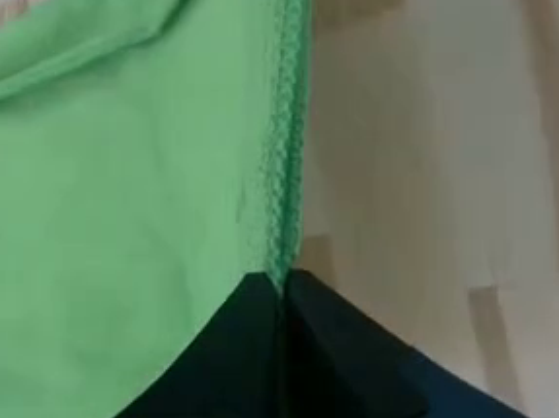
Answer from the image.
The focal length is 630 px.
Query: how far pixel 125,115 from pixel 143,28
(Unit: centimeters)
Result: Around 3.9 cm, point to point.
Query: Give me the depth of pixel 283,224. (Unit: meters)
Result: The depth is 0.115 m.
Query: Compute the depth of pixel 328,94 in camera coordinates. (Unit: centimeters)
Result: The camera is 23.9 cm from pixel 328,94.
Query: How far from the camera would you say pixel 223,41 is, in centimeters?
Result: Pixel 223,41 sits about 25.3 cm away.
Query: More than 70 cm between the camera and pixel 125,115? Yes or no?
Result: No.
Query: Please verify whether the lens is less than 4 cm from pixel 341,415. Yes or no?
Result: No.
